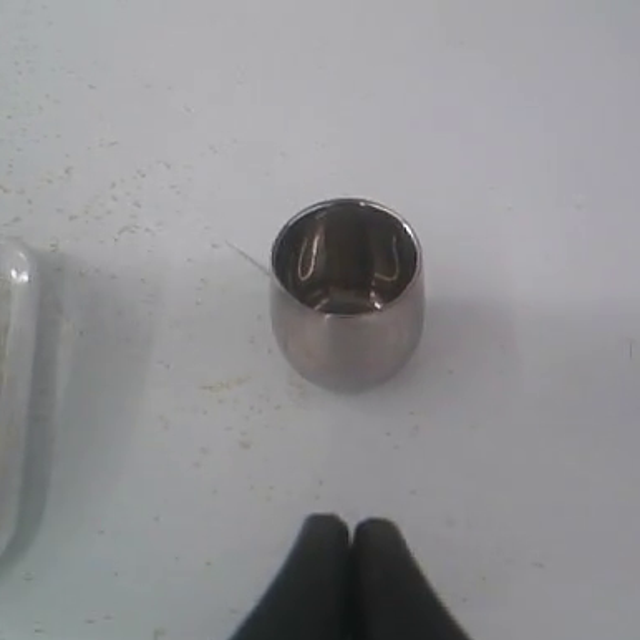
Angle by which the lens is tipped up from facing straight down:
34 deg
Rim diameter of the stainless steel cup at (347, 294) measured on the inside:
61 mm
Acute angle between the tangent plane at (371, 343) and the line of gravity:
1 deg
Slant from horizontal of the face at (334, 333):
90 deg
